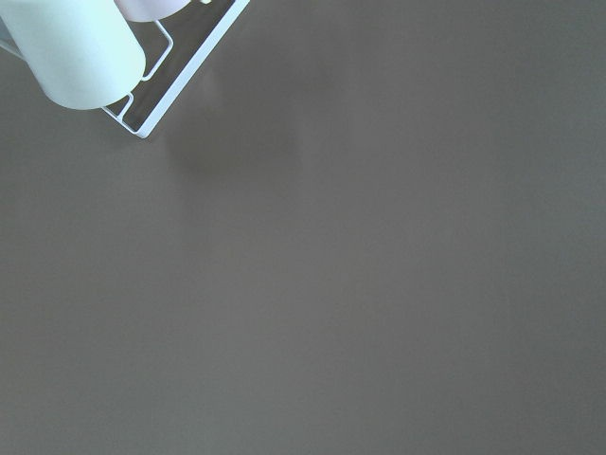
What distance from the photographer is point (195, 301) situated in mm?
381

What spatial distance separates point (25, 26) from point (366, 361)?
12.75 inches

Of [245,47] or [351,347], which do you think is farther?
[245,47]

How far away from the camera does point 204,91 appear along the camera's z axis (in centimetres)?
39.9

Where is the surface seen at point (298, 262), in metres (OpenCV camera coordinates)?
(-0.004, 0.026, 0.365)

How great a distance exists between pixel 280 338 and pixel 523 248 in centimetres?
20.1

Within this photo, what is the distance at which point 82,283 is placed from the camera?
405 mm

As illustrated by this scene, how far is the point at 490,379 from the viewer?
32.7 cm

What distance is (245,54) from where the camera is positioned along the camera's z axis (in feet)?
1.29

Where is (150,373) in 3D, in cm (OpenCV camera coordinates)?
(-13.3, 12.4, 38.3)

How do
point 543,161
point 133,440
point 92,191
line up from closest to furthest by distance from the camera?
point 543,161
point 133,440
point 92,191

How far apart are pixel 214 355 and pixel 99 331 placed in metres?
0.11

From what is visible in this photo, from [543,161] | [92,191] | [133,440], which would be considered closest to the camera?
[543,161]

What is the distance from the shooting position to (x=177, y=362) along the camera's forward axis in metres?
0.38

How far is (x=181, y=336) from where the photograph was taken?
380 millimetres

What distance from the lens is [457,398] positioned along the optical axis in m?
0.33

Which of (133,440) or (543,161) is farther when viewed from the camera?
(133,440)

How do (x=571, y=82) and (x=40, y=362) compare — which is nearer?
(x=571, y=82)

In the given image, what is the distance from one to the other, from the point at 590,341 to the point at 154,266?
0.35 meters

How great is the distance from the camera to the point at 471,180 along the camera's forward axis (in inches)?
13.51

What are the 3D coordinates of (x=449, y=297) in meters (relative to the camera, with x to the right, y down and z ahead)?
(0.112, 0.051, 0.338)

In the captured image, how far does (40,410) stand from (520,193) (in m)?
0.46

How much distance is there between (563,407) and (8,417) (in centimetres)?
47.3
